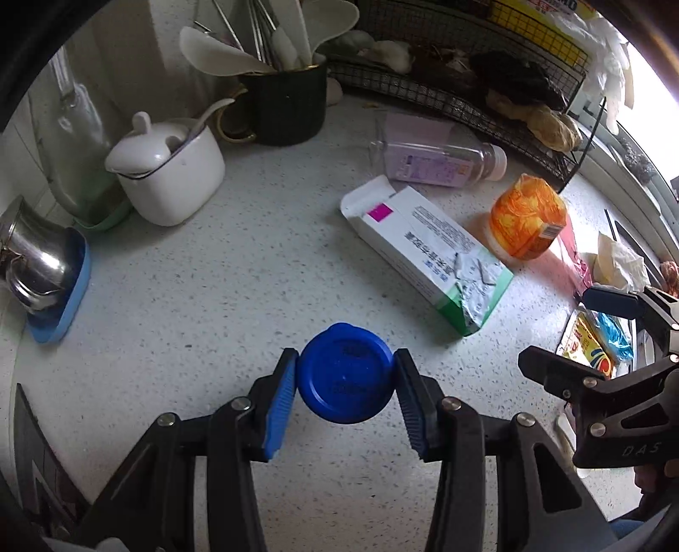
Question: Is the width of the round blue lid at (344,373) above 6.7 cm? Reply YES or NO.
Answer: NO.

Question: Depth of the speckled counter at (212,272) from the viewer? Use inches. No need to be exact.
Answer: Approx. 7 in.

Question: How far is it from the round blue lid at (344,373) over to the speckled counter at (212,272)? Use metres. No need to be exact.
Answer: Approx. 0.13 m.

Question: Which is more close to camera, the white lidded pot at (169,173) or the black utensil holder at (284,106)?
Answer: The white lidded pot.

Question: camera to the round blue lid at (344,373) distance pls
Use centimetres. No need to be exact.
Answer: Approx. 10 cm.

